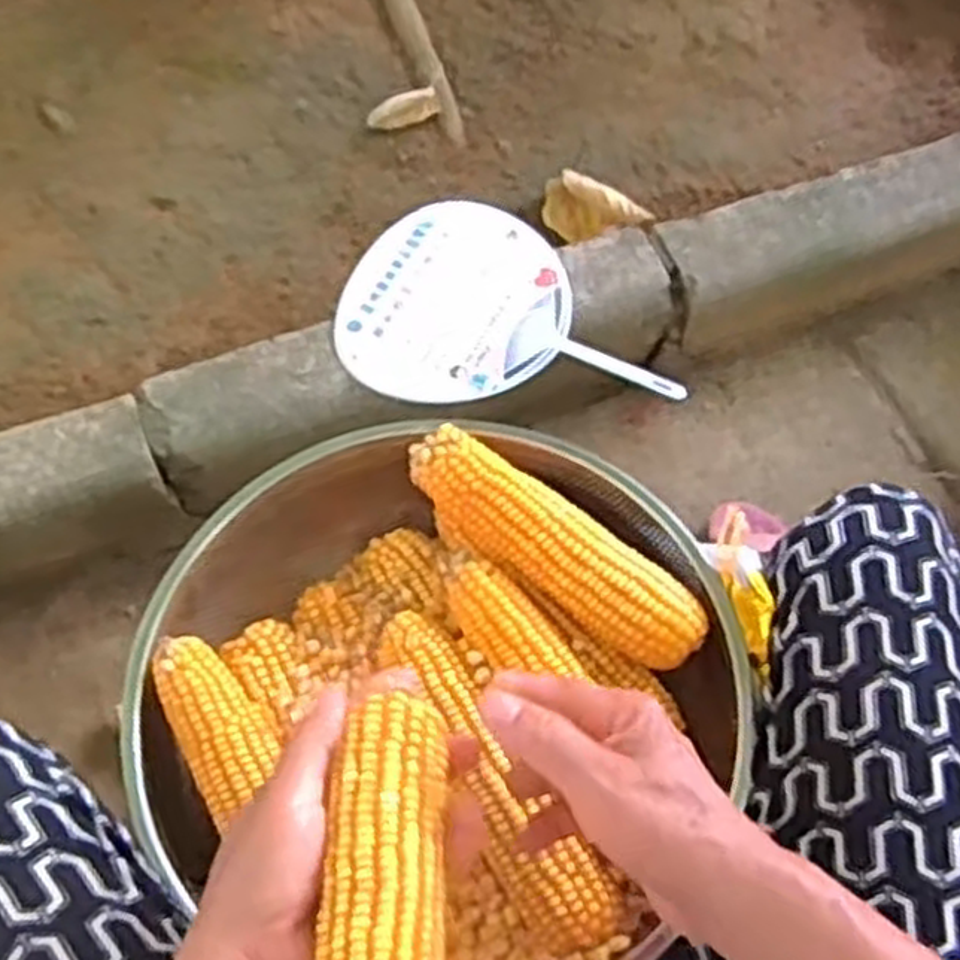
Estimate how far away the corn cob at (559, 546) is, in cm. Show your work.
Edges: (409, 449), (697, 650)
Physical size ≈ 18.5 cm
Apparent size = √((697 − 409)² + (650 − 449)²) = 351 px
Focal length ≈ 1090 px
Depth = focal length × physical size / apparent size = 1090 × 18.5 / 351 = 57.5 cm
